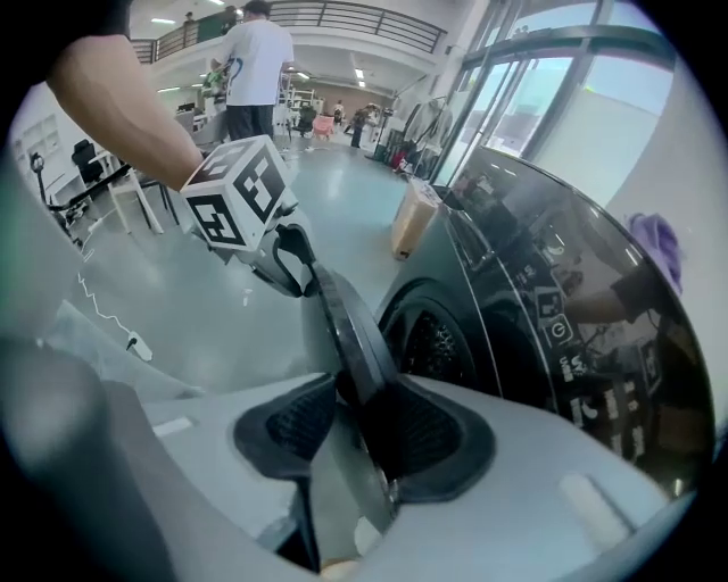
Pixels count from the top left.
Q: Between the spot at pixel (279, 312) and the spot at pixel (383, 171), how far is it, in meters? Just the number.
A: 3.292
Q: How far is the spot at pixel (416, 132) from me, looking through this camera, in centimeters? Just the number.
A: 223.0
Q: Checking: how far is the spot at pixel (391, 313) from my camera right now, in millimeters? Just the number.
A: 461
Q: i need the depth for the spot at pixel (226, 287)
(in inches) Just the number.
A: 33.4
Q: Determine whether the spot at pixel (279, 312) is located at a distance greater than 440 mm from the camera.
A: yes
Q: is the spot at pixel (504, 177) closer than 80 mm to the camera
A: no
